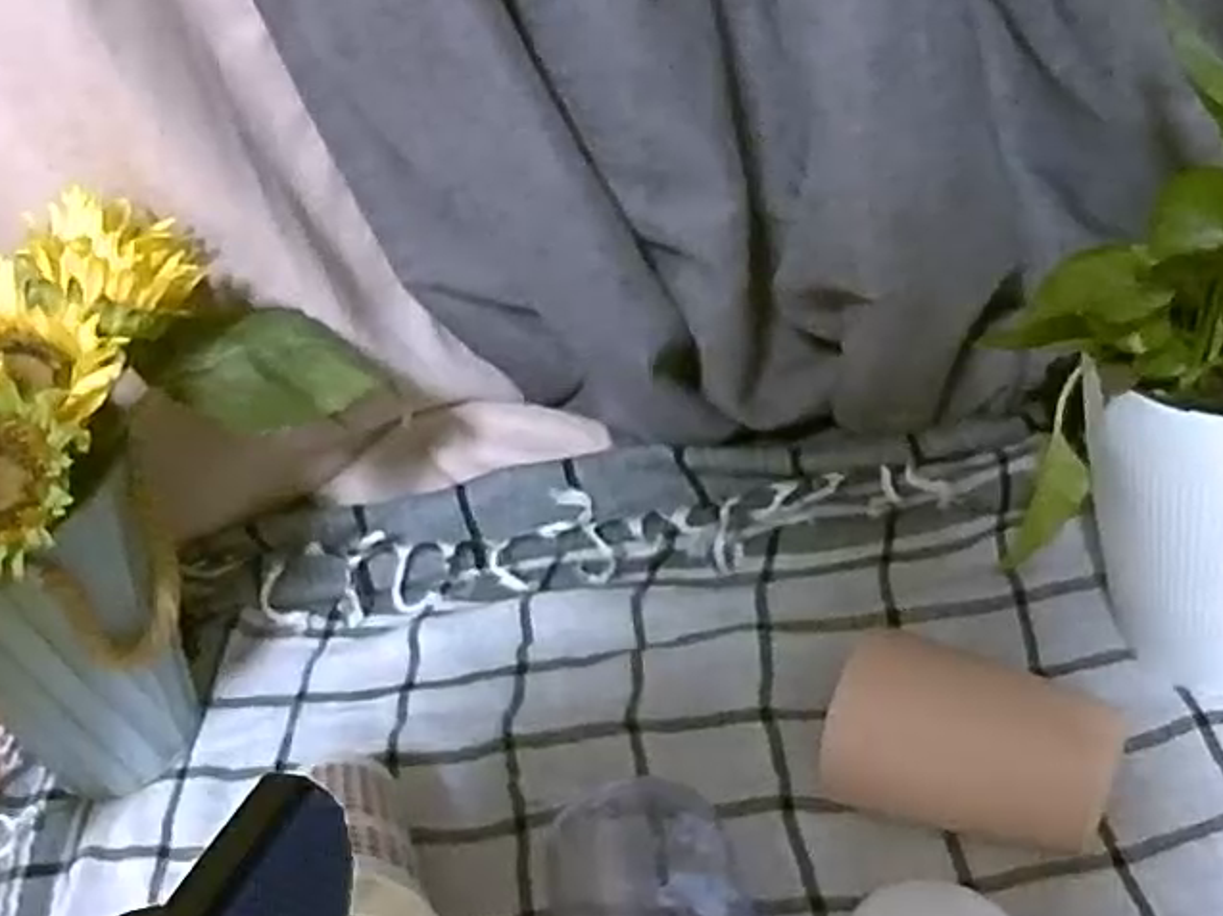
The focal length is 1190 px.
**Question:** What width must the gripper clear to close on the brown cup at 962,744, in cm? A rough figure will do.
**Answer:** 7 cm

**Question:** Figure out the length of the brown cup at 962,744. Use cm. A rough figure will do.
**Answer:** 11 cm

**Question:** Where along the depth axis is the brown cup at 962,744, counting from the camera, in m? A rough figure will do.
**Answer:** 0.42 m

